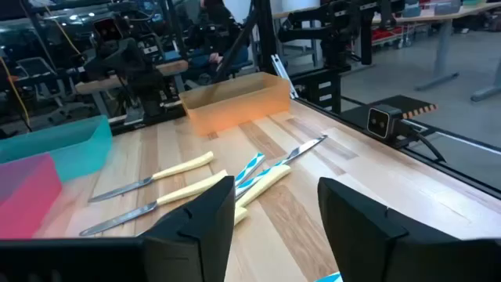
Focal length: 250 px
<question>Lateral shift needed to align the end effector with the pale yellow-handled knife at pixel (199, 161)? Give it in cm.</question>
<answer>Left by 10.5 centimetres.</answer>
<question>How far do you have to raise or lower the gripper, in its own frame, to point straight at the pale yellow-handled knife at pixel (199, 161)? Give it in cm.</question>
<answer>Down by 12.5 centimetres.</answer>
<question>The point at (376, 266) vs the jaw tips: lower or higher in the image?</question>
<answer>Lower.</answer>
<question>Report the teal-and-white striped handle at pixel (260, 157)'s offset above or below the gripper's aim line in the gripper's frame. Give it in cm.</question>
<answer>Down by 11.0 centimetres.</answer>
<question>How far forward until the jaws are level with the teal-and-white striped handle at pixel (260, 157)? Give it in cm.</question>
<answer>29.0 centimetres.</answer>
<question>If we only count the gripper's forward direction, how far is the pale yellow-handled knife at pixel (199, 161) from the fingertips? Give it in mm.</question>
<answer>307 millimetres.</answer>
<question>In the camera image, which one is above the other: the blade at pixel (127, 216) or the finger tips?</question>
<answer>The finger tips.</answer>
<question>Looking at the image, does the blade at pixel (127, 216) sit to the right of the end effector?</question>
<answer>No.</answer>
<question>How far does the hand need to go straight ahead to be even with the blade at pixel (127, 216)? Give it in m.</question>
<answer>0.199 metres.</answer>
